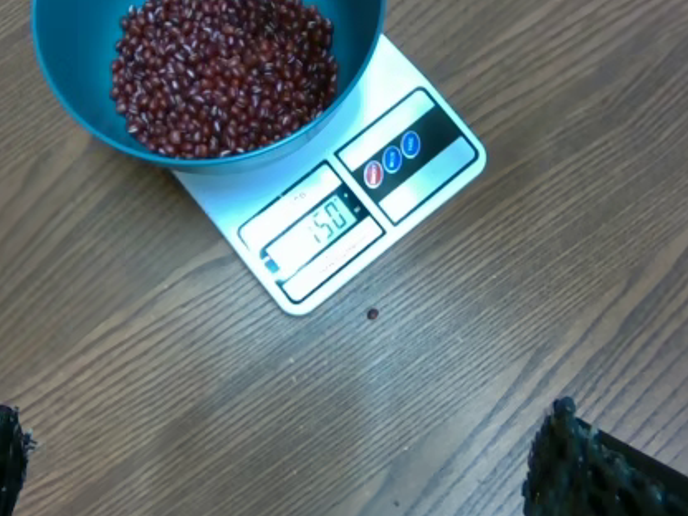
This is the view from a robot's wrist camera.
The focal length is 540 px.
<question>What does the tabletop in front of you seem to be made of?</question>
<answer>It seems to be made of wood, or a laminate with a wood-grain pattern.</answer>
<question>Please determine how far apart point (109, 58) and the scale at (419, 172) are. I need it in millimeters. Leave out the unit.</question>
<answer>188</answer>
<question>What's the depth of point (109, 58) in this frame in millimeters? Leave out the unit.</question>
<answer>288</answer>
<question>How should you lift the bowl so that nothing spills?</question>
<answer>Keep it level and move slowly</answer>
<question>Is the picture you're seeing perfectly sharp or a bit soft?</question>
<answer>A bit soft</answer>
